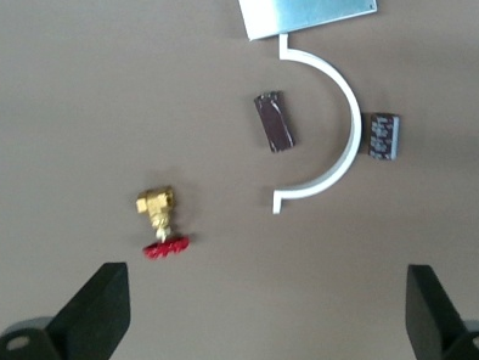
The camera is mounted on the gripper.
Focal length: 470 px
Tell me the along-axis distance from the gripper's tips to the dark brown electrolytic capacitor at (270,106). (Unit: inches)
13.3 in
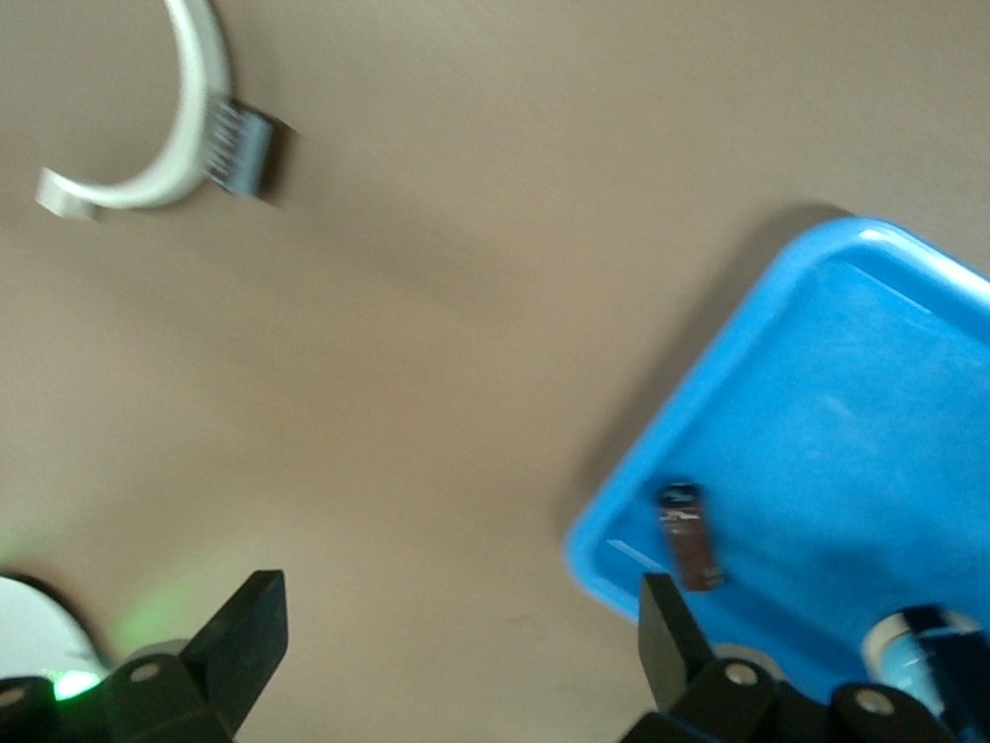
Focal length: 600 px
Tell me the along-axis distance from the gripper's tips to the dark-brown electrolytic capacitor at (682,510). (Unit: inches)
7.0 in
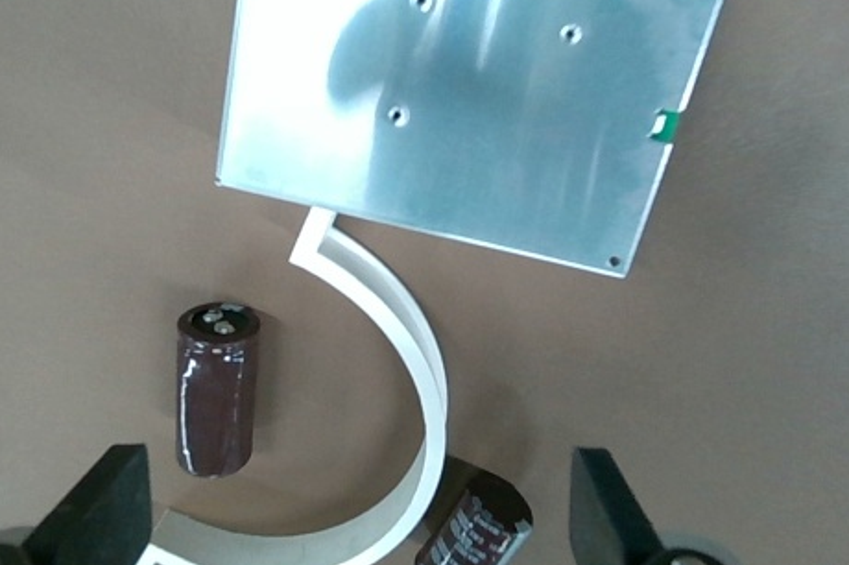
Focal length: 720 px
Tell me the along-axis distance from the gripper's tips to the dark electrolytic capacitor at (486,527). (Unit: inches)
3.9 in
